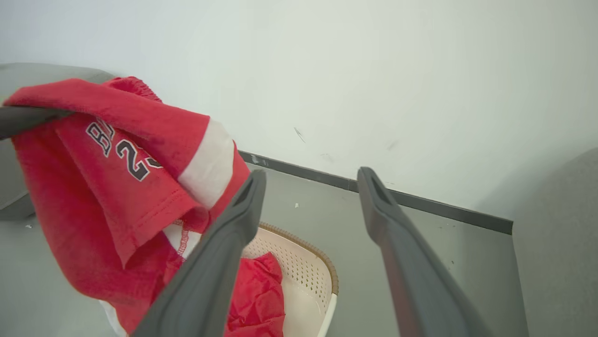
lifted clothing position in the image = (117, 158)
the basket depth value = 16.6 inches.
